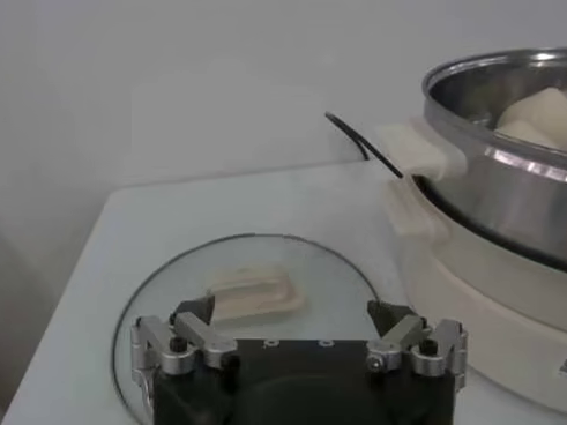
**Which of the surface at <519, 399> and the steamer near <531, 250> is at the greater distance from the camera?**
The surface at <519, 399> is farther.

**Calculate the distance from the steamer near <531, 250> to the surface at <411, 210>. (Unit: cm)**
That's roughly 9.3 cm.

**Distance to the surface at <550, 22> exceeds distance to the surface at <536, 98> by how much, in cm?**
My estimate is 22.3 cm.

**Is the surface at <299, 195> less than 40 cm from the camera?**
No

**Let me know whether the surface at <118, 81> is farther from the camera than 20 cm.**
Yes

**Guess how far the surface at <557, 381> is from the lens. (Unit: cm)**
That's 28.2 cm.

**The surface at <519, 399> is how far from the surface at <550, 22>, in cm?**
Around 55.7 cm.

